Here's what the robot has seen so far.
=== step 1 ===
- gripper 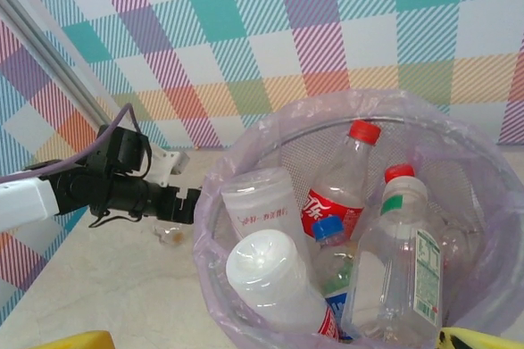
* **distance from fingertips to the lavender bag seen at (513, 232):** 22.7 cm.
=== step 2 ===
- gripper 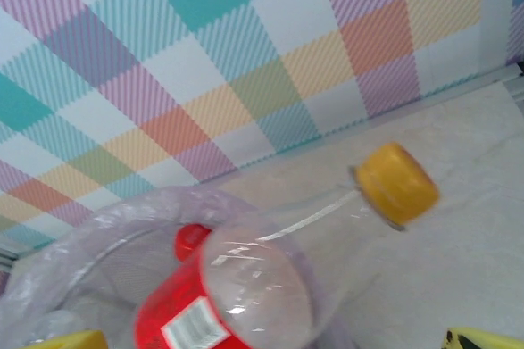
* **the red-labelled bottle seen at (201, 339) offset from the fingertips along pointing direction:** 4.6 cm.
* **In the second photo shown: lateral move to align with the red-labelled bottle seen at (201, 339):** Left by 3.1 cm.
